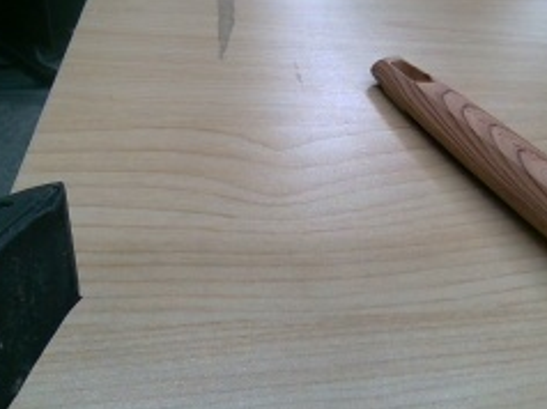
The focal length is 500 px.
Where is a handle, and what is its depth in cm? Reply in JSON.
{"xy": [532, 182], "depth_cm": 15.8}
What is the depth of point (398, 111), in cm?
21.1
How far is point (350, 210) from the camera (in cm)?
16.8
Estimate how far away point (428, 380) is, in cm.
12.7
